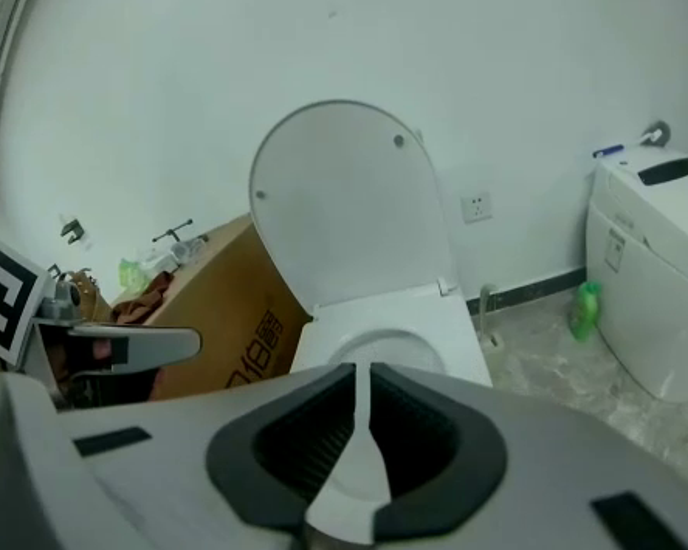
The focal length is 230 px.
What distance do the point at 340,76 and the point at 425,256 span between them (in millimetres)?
473

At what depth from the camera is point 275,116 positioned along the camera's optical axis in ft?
1.733

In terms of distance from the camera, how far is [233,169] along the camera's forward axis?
2.068 ft

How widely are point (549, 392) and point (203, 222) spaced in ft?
4.032

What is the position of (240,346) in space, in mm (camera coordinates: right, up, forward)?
(-224, -159, 490)

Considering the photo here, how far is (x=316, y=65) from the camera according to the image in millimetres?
437

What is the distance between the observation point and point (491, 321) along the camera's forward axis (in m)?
0.779

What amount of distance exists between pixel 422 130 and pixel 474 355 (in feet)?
1.692

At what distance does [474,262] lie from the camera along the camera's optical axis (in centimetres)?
69.6

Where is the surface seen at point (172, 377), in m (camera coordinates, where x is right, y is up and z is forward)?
(-0.287, -0.179, 0.340)

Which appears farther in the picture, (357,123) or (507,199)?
(507,199)

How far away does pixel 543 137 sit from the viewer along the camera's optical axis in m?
0.435

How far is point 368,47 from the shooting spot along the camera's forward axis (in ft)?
1.293

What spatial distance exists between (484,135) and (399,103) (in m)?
0.236

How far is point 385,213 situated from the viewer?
0.400 metres

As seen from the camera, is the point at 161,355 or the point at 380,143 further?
the point at 380,143

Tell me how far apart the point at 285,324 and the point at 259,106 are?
0.603 meters

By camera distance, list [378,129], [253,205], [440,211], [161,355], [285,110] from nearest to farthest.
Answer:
1. [161,355]
2. [378,129]
3. [440,211]
4. [253,205]
5. [285,110]

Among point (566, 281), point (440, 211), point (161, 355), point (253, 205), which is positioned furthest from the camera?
point (566, 281)

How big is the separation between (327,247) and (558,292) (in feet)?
2.963

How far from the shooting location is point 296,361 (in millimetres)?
479

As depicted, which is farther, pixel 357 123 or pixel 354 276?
pixel 354 276

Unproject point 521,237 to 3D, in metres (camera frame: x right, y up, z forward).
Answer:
(0.558, 0.104, 0.618)
